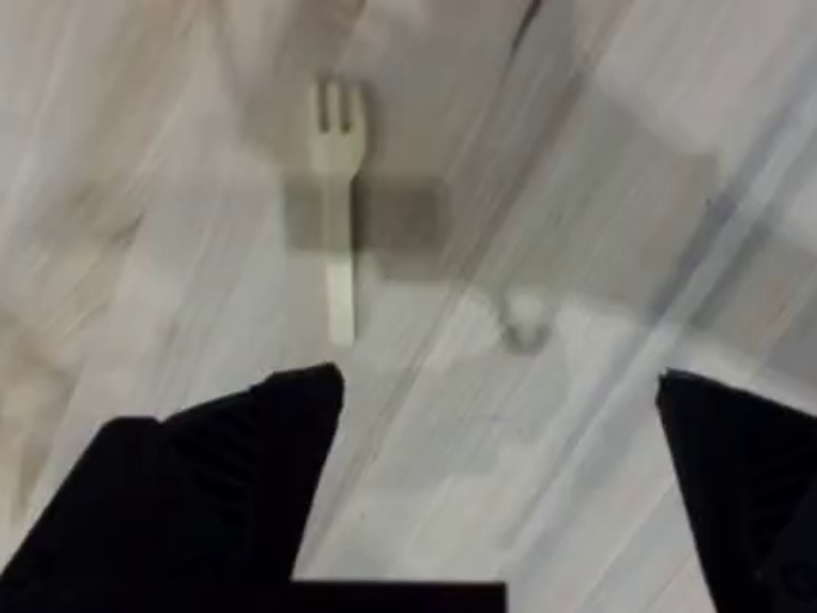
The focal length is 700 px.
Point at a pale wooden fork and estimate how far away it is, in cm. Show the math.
Pixel: (336, 98)
Edge pixels: (336, 83), (336, 344)
Span in pixels = 344 - 83 = 261 px
True span: about 11.4 cm
Depth = focal length * true span / span in pixels = 700 * 11.4 / 261 = 30.6 cm
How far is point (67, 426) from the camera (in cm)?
33.5
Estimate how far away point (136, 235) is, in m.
0.303
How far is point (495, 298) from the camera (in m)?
0.321
